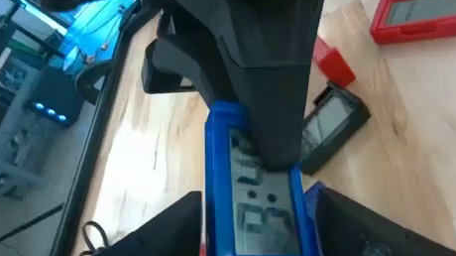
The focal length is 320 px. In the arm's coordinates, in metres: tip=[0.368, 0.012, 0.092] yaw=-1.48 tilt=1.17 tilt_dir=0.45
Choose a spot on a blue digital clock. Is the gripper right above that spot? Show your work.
Blue digital clock: pixel (263, 249)
Where the gripper would land: (262, 200)
Gap right in the picture: about 0.002 m
Gap up in the picture: about -0.019 m
Picture right, in the arm's axes = (cos(yaw), sin(yaw)) = (cos(-1.48), sin(-1.48)) = (0.091, -0.996)
Picture up, in the arm's axes = (-sin(yaw), cos(yaw)) = (0.996, 0.091)
Move = gap right * picture right + gap up * picture up = 0.002 * (0.091, -0.996) + (-0.019) * (0.996, 0.091) = (-0.019, -0.004) m
Target = tip + move = (0.368, 0.012) + (-0.019, -0.004) = (0.349, 0.008) m
Distance to move = sqrt((-0.019)^2 + (-0.004)^2) = 0.019 m
Lined up (within 0.02 m)? 0.019 < 0.02, so yes
